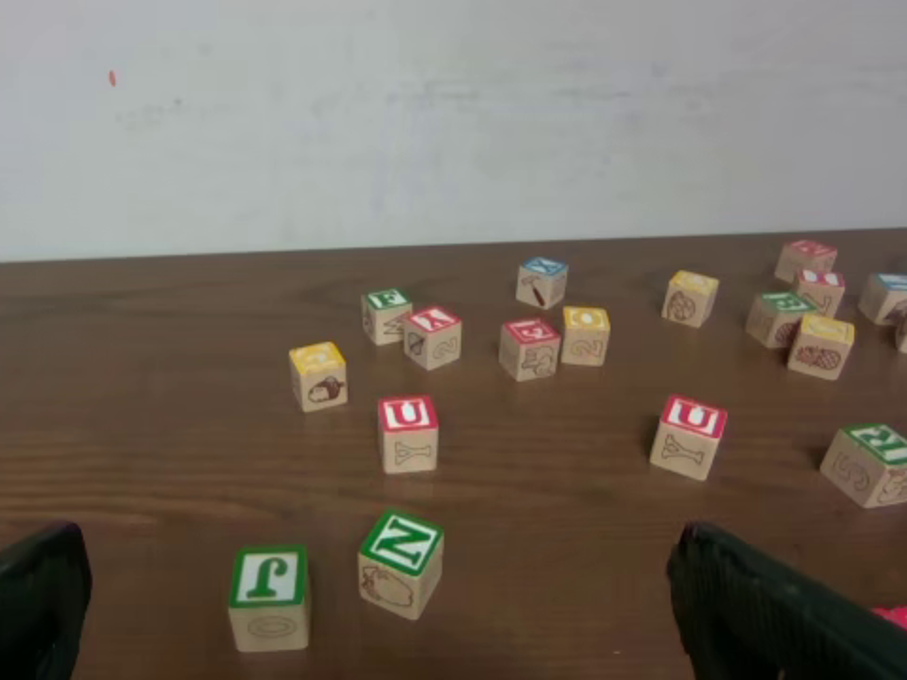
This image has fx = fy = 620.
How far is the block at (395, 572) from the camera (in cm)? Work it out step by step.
Physical size ≈ 4.0 cm
Opposite edges: (382, 605), (419, 519)
Apparent size = √((419 - 382)² + (605 - 519)²) = 94 px
Distance from the camera = focal length · physical size / apparent size = 620 · 4.0 / 94 = 26.4 cm
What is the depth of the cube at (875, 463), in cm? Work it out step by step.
Physical size ≈ 4.0 cm
Opposite edges: (852, 498), (895, 434)
Apparent size = √((895 - 852)² + (498 - 434)²) = 77 px
Distance from the camera = focal length · physical size / apparent size = 620 · 4.0 / 77 = 32.2 cm
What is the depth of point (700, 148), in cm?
58.5
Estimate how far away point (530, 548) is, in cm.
29.9
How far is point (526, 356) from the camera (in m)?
0.405
